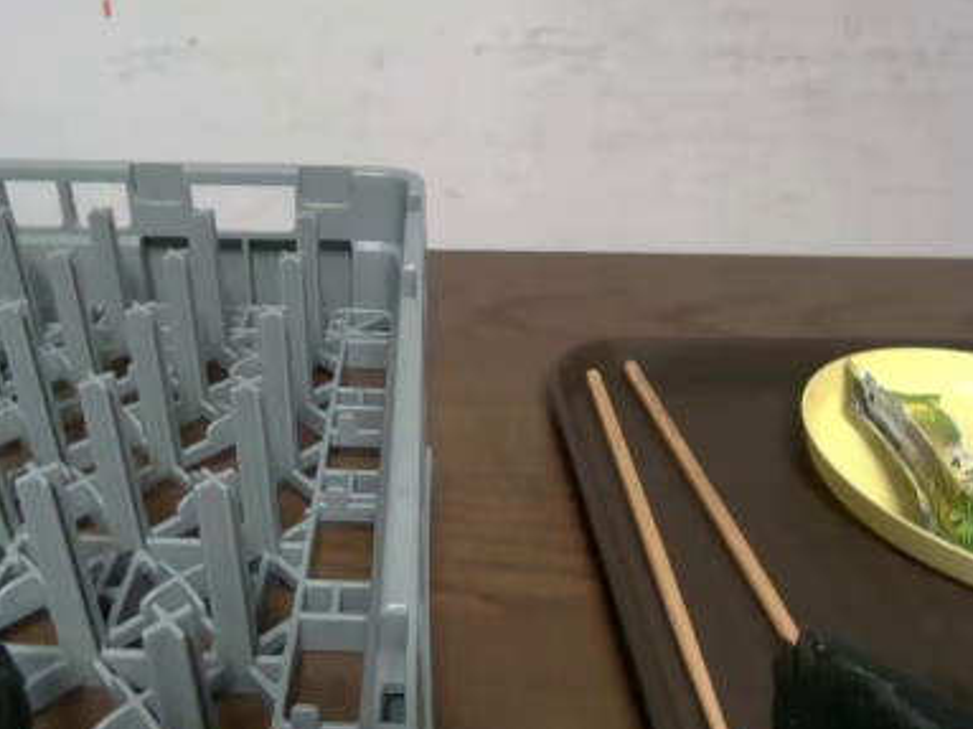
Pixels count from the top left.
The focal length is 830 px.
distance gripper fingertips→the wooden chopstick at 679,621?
24 cm
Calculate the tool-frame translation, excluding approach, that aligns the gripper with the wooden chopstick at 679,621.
right 11 cm; down 14 cm
